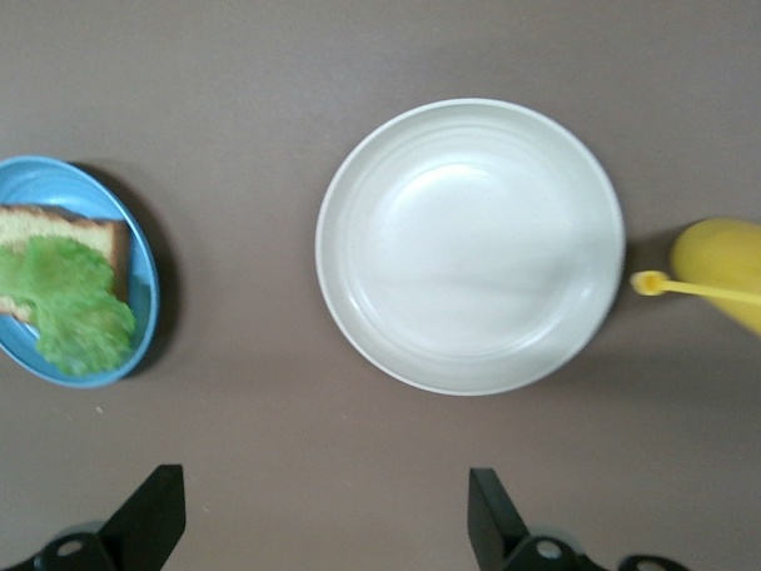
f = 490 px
Q1. Which way in the image should the lettuce leaf be dragged so it ends up nearer the yellow bottle at 717,253, left or right?
A1. right

Q2. Gripper yanks the lettuce leaf sideways, camera view: which way does it go, left or right?
A2. right

Q3. After a horizontal flip of this frame, like a selfie preview, where would the yellow bottle at 717,253 appear: right or left?
A3. left

